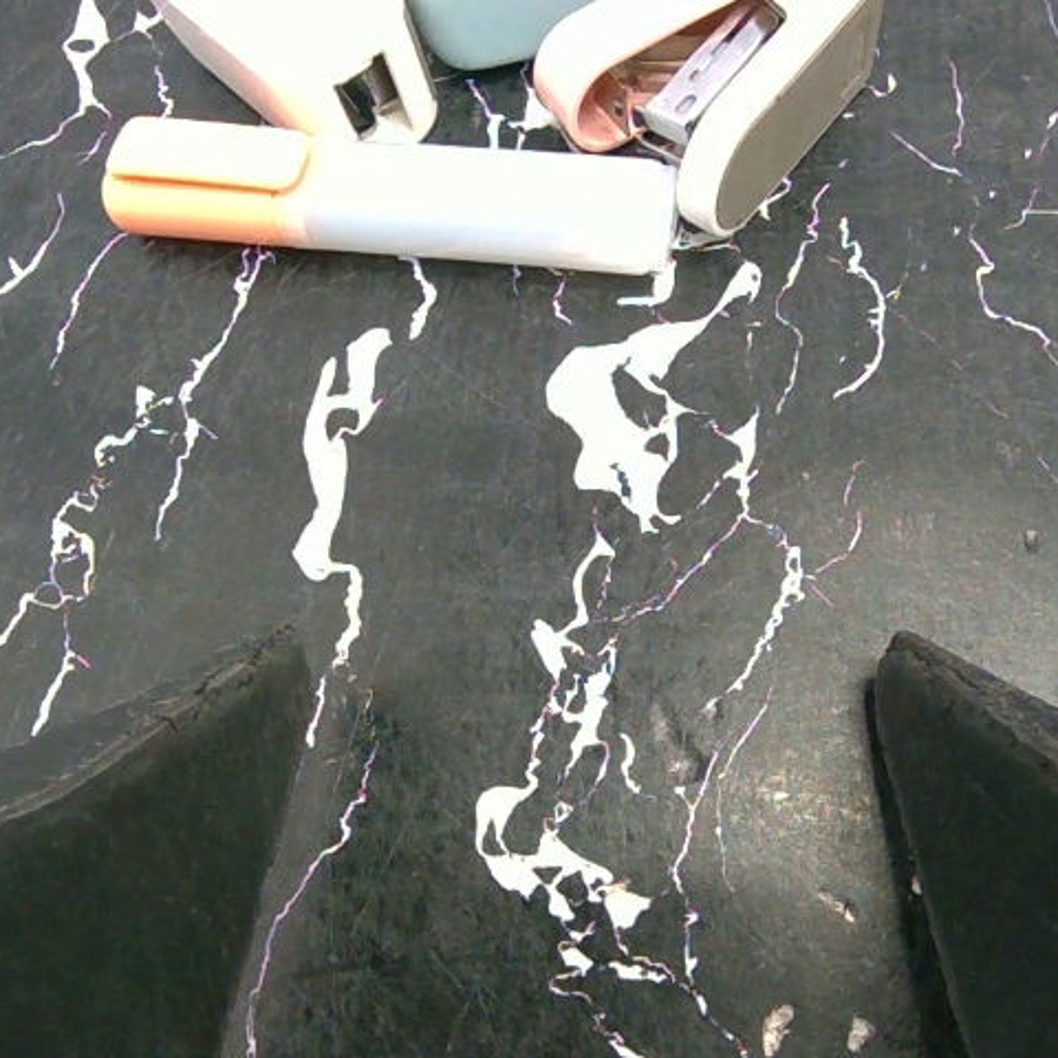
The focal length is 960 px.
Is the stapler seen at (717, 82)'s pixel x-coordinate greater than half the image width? yes
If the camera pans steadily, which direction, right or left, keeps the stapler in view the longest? right
